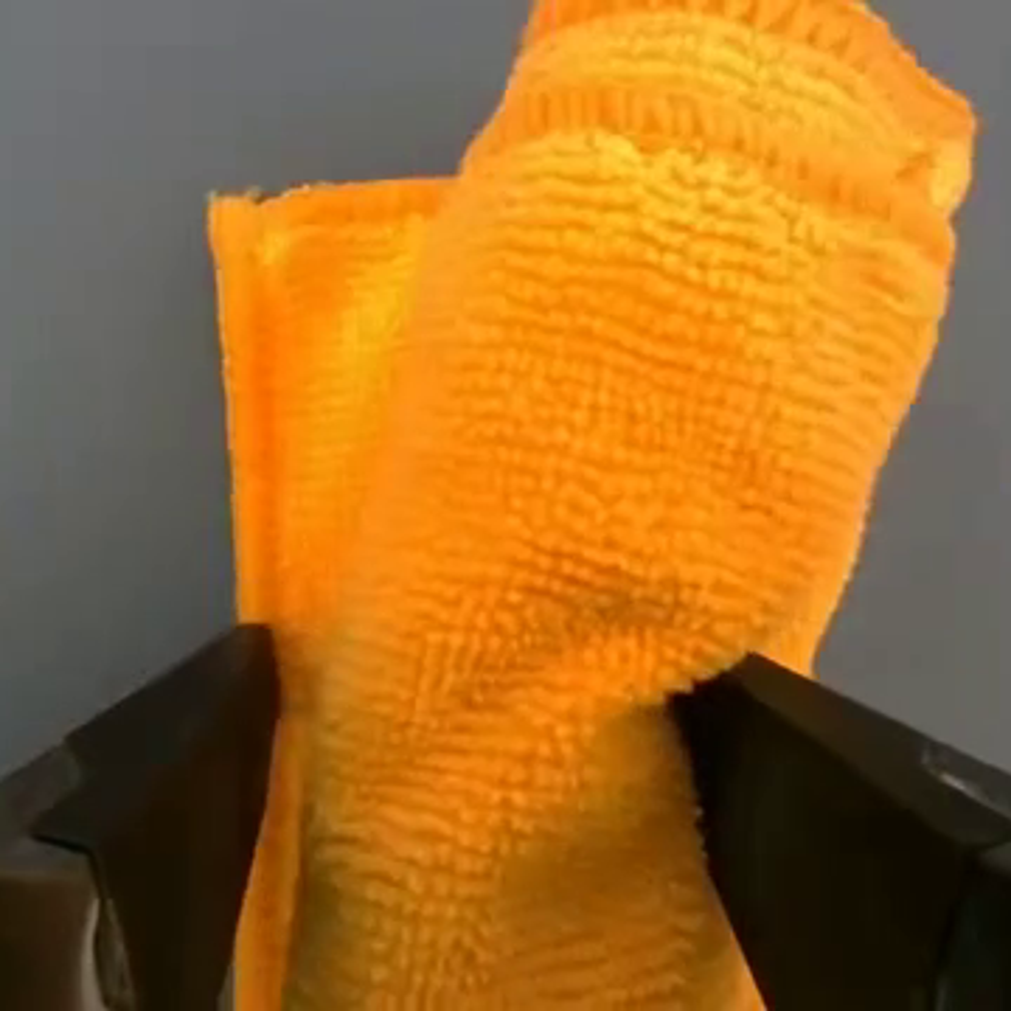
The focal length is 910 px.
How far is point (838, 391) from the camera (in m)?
0.09
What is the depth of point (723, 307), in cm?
8.2
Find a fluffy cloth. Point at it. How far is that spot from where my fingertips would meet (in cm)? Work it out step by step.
Where the fingertips would meet: pixel (463, 673), depth ≈ 11.0 cm
Fluffy cloth: pixel (652, 506), depth ≈ 8.4 cm
Forward = object depth − fingertip depth = 8.4 − 11.0 = -2.6 cm
Right of the fingertips ≈ 1.5 cm
Down from the fingertips ≈ -2.0 cm
Distance = √(forward² + right² + down²) = √((-2.6)² + 1.5² + (-2.0)²) = 3.6 cm
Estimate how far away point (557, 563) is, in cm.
8.4
